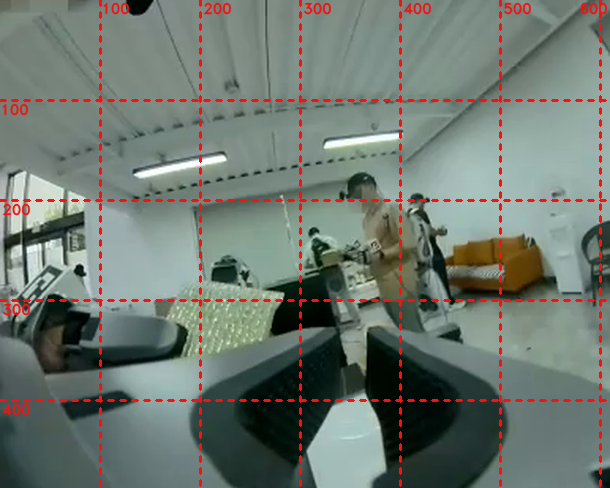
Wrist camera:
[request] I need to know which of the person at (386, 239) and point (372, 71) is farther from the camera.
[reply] point (372, 71)
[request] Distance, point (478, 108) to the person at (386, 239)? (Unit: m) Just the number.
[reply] 2.96
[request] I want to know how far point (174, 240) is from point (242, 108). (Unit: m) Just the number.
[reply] 3.11
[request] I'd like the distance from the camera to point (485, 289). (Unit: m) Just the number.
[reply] 2.68
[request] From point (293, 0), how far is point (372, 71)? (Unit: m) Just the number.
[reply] 1.28
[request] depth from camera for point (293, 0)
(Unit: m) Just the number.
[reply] 1.26
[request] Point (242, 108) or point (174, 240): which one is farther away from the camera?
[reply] point (174, 240)
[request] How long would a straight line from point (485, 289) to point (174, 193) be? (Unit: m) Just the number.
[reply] 5.70
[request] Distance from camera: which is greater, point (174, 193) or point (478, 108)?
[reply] point (174, 193)
